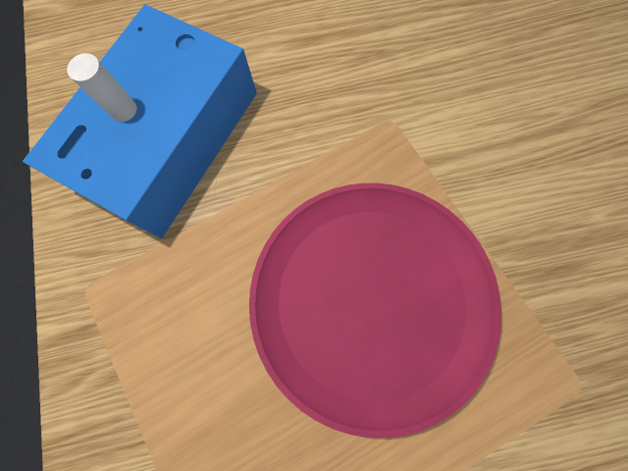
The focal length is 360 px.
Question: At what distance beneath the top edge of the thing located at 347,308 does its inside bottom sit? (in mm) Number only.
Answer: 12

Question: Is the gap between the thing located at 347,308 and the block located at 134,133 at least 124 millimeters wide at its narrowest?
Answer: No.

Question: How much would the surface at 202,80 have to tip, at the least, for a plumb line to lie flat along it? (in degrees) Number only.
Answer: 90

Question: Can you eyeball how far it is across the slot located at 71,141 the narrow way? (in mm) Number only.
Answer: 9

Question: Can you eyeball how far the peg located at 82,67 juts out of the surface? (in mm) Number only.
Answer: 48

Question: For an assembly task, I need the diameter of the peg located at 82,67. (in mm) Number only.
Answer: 21

